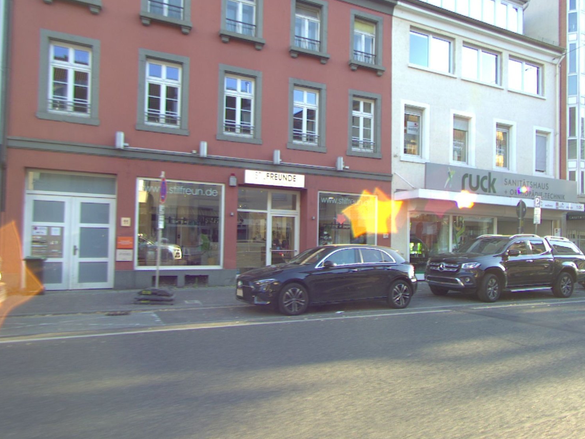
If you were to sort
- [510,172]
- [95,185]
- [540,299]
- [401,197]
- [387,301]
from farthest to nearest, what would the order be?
1. [510,172]
2. [401,197]
3. [540,299]
4. [95,185]
5. [387,301]

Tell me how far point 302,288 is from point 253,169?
5119 millimetres

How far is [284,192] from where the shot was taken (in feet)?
43.5

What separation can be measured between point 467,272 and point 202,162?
789 cm

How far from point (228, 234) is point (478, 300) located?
7.17m

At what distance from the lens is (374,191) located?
46.6 ft

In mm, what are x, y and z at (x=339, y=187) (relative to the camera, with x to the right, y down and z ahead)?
(1616, -1061, 13511)

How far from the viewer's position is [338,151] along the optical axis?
44.4ft

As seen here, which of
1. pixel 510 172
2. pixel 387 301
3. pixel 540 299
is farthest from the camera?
pixel 510 172

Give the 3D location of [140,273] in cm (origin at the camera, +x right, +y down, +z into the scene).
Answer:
(-423, 146, 1067)

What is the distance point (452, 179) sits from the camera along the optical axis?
14077 mm

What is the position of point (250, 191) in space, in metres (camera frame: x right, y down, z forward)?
(-1.40, -0.88, 12.72)

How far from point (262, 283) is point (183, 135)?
559cm

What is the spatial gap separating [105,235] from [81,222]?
27.2 inches

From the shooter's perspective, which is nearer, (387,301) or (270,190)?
(387,301)

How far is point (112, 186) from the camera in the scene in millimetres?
10633

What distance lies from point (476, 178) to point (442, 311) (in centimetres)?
721

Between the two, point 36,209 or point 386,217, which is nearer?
point 36,209

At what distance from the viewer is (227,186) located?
1175cm

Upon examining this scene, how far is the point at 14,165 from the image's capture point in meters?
9.50

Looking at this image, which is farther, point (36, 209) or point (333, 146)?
point (333, 146)

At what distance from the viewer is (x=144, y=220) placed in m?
15.1

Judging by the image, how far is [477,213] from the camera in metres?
15.7
